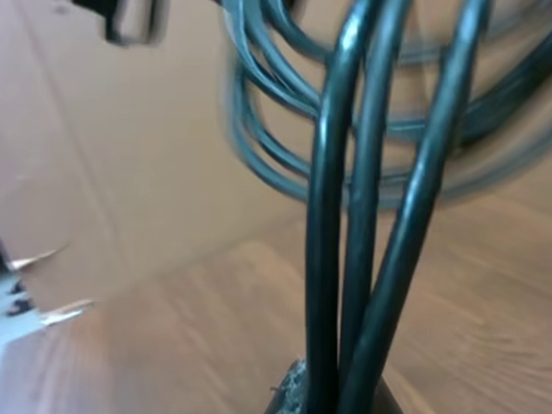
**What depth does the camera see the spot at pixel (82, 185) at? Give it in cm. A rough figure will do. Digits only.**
82

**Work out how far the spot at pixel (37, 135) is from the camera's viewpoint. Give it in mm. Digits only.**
779

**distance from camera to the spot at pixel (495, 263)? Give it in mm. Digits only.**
620

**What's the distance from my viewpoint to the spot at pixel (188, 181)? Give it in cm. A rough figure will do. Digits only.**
87

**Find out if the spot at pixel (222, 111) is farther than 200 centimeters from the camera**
nope

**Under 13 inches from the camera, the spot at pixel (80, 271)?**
nope

